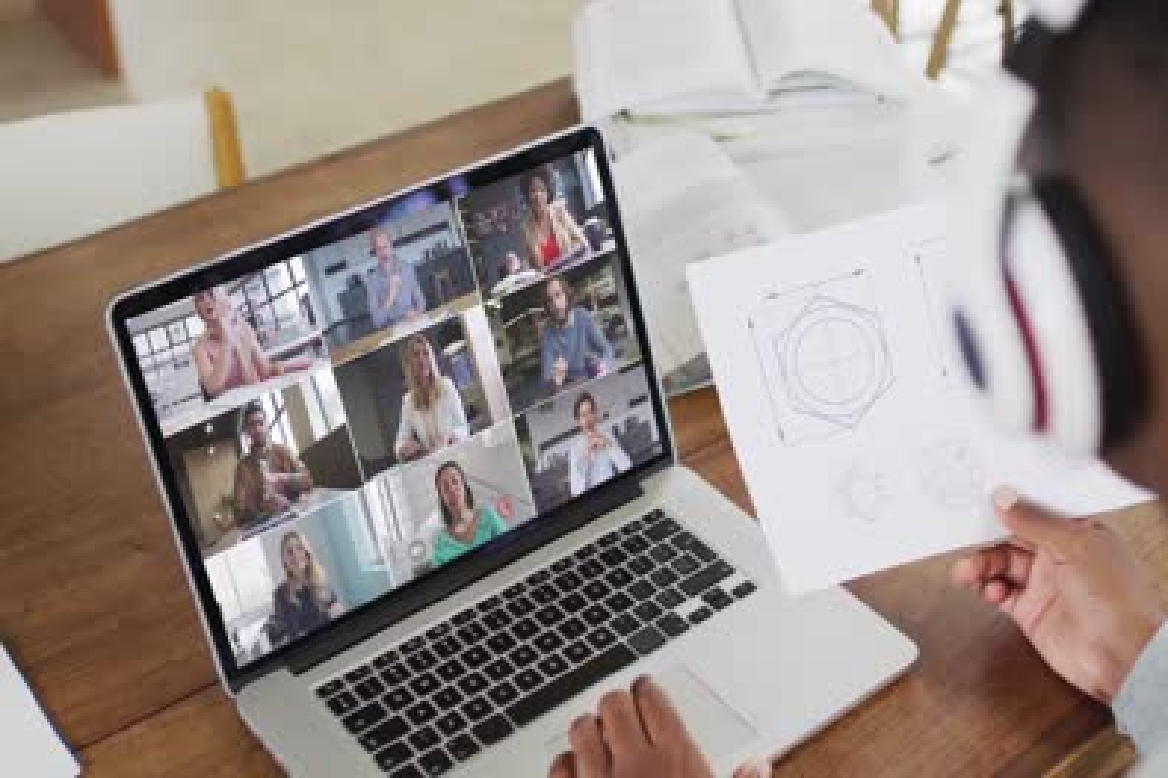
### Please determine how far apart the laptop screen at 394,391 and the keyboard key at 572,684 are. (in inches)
7.8 inches.

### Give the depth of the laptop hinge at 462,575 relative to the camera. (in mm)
1405 millimeters.

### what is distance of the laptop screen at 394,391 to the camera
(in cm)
136.1 centimeters.

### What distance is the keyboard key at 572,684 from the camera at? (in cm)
134.8 centimeters.

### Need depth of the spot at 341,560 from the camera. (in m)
1.359 meters.

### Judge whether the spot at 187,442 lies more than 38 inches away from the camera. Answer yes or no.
Yes.

